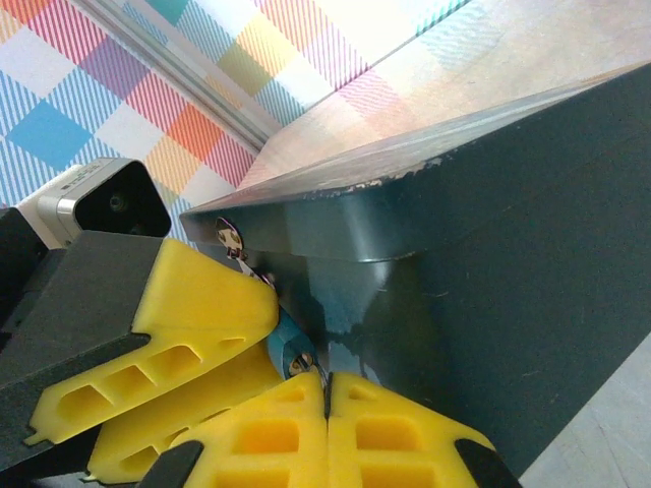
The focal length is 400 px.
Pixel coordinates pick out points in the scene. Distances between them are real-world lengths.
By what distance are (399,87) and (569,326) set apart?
0.401m

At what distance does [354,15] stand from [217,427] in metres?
0.587

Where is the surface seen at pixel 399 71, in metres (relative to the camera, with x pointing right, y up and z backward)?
(0.095, 0.210, -0.480)

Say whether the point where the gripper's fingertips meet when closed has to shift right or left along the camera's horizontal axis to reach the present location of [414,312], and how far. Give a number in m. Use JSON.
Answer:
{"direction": "right", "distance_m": 0.017}

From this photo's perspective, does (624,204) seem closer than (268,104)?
Yes

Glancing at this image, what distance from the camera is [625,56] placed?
0.737 ft

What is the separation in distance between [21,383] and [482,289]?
10.0cm

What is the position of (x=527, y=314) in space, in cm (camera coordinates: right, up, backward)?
(4.8, -1.6, -9.3)

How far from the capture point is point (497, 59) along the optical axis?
32.6 cm

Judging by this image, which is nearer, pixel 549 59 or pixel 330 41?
pixel 549 59

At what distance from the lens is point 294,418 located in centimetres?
7.1

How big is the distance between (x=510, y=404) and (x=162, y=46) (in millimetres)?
848

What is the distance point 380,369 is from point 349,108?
0.496 m

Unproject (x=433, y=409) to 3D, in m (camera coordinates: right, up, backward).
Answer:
(0.025, -0.037, -0.089)

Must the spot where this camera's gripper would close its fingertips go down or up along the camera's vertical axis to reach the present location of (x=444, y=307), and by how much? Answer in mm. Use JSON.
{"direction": "up", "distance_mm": 23}

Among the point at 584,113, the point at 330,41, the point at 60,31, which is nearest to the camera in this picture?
the point at 584,113

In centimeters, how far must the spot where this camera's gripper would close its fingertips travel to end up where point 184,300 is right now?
4.3

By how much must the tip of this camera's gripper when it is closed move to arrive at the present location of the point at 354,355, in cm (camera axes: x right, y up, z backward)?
(0.7, 0.7, -1.1)

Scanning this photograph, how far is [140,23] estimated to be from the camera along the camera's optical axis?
0.727 metres

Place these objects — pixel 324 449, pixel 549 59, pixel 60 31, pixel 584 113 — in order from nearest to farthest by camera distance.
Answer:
pixel 324 449 < pixel 584 113 < pixel 549 59 < pixel 60 31

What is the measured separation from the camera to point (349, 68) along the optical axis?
614 mm

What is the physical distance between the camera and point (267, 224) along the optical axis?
106mm

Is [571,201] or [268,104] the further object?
[268,104]

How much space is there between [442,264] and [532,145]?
3.2 centimetres

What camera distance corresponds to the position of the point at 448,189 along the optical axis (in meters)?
0.072

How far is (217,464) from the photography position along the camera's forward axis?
59 millimetres

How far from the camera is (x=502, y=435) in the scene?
0.094 metres
